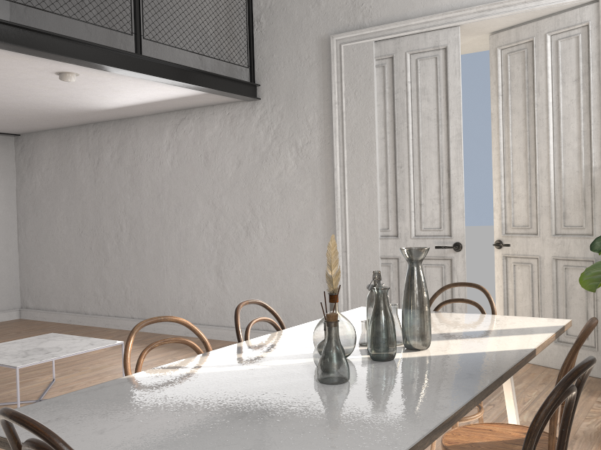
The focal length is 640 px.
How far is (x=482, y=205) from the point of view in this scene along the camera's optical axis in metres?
46.1

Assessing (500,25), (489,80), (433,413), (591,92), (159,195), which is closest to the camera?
(433,413)

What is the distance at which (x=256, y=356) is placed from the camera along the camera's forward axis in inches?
93.4

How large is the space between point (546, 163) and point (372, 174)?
148 centimetres

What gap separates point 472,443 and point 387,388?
649 mm

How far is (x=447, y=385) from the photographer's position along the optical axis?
74.2 inches

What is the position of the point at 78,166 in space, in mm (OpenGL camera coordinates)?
(-2745, 728, -7953)

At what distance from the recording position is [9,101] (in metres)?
6.20

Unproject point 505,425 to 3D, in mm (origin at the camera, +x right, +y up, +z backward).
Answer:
(804, -789, -2487)

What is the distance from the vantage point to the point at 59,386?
507cm

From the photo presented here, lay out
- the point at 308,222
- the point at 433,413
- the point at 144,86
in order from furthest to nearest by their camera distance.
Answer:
1. the point at 308,222
2. the point at 144,86
3. the point at 433,413

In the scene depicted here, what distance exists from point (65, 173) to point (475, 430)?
22.6 feet

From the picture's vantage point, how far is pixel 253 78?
6293 mm

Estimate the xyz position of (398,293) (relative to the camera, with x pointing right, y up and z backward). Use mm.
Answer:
(869, -610, -5620)

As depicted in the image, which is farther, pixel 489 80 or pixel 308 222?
pixel 489 80

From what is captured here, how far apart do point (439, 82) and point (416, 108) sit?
0.95ft

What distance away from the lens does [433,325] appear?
2.87 m

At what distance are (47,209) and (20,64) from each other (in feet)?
12.8

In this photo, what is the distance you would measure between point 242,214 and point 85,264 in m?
2.56

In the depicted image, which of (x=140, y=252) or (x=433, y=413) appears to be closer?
(x=433, y=413)

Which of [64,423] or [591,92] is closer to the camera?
[64,423]

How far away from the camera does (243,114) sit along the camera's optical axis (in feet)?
21.3

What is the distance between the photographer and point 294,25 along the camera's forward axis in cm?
610
